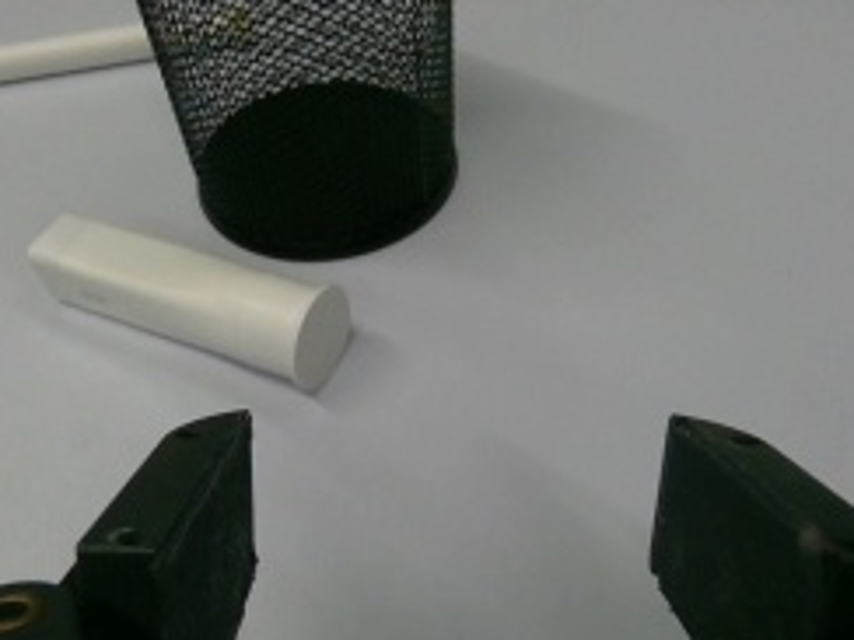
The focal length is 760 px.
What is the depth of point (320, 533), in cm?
17.3
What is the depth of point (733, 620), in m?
0.08
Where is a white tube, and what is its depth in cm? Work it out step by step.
Position in the image: (264, 320)
Opposite edges: (173, 338), (202, 255)
Size in the image = √((202 - 173)² + (338 - 255)²) = 88 px
True size ≈ 2.3 cm
Depth = focal length × true size / size in the image = 760 × 2.3 / 88 = 19.9 cm
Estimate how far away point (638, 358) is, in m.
0.19
